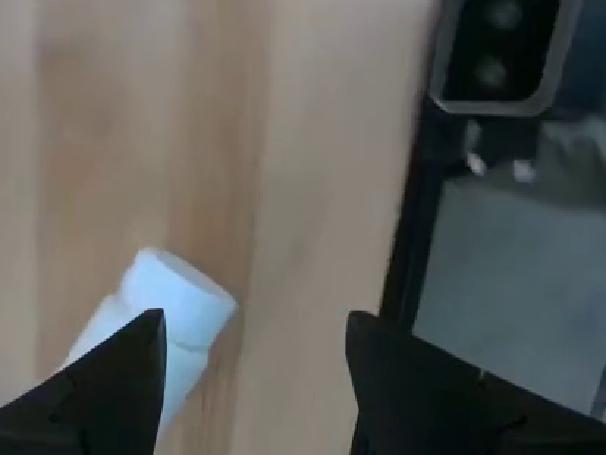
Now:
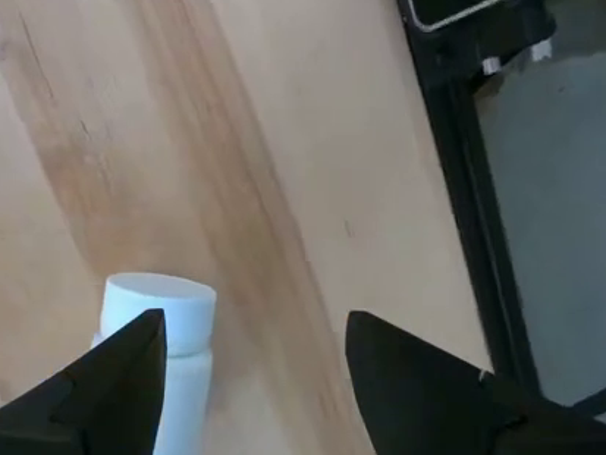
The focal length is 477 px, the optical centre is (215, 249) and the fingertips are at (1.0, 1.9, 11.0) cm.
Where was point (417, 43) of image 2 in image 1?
[428, 116]
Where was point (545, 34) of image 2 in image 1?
[529, 153]
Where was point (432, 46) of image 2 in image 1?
[436, 124]
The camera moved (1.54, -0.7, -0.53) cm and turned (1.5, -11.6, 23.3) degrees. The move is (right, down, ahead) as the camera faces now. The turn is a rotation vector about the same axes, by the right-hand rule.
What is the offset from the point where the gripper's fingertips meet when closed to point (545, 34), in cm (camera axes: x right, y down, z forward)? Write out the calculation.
Same point in image 1: (529, 153)
Lens distortion: small
Without the rotation = (529, 153) rotated by (-1.5, 11.6, -23.3) degrees = (607, -4)
Shift in x = 607 - 545 = 62 px
Pixels from centre = 607 - 215 = 392 px
Depth = (focal length × move right - pixels from centre × move ahead) / shift = (477 × 1.54 - 392 × (-0.53)) / 62 = (734.58 - (-207.76)) / 62 = 942.34 / 62 = 15.2 cm
Right of the camera ≈ 10.7 cm
Down from the camera ≈ -6.9 cm
From the fingertips = (right, down, depth) - fingertips = (10.7, -6.9, 15.2) - (1.0, 1.9, 11.0) = (9.7, -8.8, 4.2) cm
Between the fingers? no
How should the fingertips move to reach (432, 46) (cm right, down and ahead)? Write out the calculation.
Same point in image 1: (436, 124)
Lens distortion: small
Without the rotation = (436, 124) rotated by (-1.5, 11.6, -23.3) degrees = (485, 19)
Shift in x = 485 - 432 = 53 px
Pixels from centre = 485 - 215 = 270 px
Depth = (focal length × move right - pixels from centre × move ahead) / shift = (477 × 1.54 - 270 × (-0.53)) / 53 = (734.58 - (-143.1)) / 53 = 877.68 / 53 = 16.6 cm
Right of the camera = (x - centre x) × depth / focal length = (432 - 215) × 16.6 / 477 = 7.6 cm
Down from the camera = (y - centre y) × depth / focal length = (46 - 249) × 16.6 / 477 = -7.1 cm
From the fingertips = (right, down, depth) - fingertips = (7.6, -7.1, 16.6) - (1.0, 1.9, 11.0) = (6.6, -9.0, 5.6) cm
Between the fingers? no
